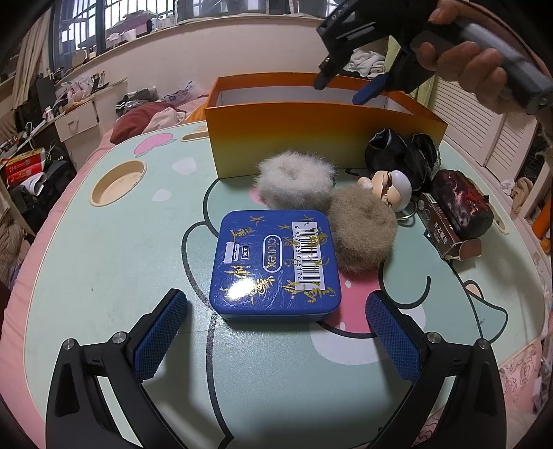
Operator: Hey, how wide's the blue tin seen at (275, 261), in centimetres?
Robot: Probably around 7.2 cm.
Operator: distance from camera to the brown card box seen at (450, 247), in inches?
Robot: Depth: 5.3 in.
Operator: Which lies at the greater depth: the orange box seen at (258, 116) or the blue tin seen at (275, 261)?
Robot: The orange box sits farther back.
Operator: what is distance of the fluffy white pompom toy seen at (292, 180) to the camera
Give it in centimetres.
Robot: Somewhere near 15.4 cm.
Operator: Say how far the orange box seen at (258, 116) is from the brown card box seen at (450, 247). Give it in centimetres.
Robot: Approximately 19.6 cm.
